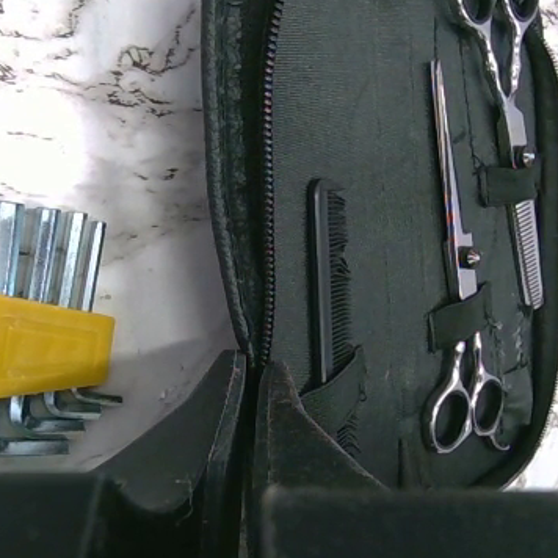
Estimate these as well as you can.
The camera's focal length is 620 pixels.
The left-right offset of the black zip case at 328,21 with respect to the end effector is 0.022 m right.
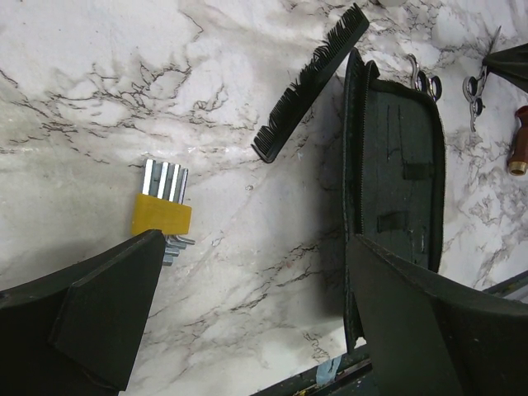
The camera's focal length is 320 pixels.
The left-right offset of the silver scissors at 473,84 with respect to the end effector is 0.274 m right.
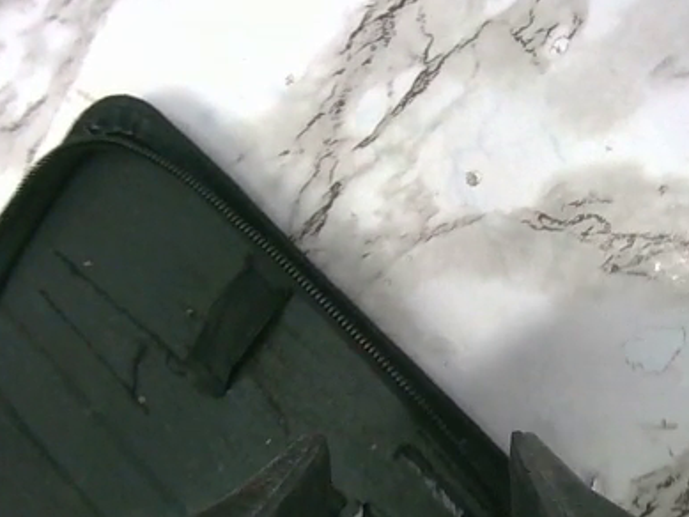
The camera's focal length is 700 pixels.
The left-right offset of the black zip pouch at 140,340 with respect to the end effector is 0.085 m left.
